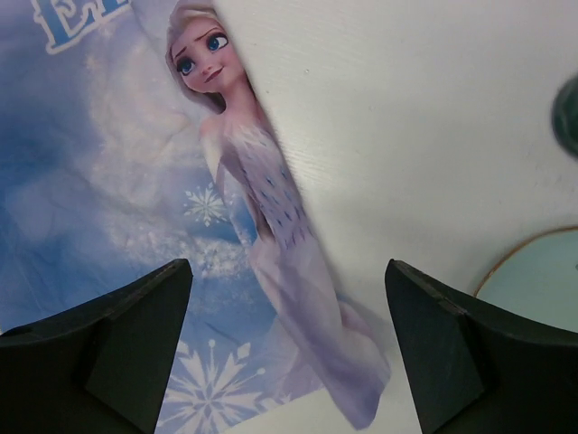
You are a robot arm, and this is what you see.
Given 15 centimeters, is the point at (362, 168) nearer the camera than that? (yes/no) No
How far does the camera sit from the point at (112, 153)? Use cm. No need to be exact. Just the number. 33
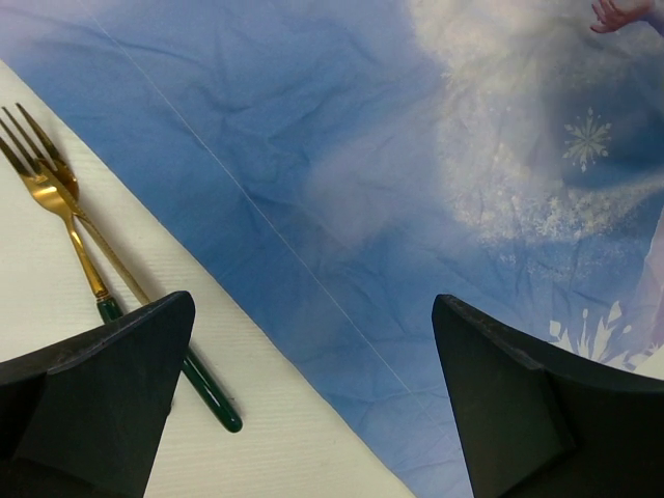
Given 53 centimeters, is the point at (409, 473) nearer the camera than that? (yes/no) Yes
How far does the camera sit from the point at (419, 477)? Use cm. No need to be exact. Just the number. 31
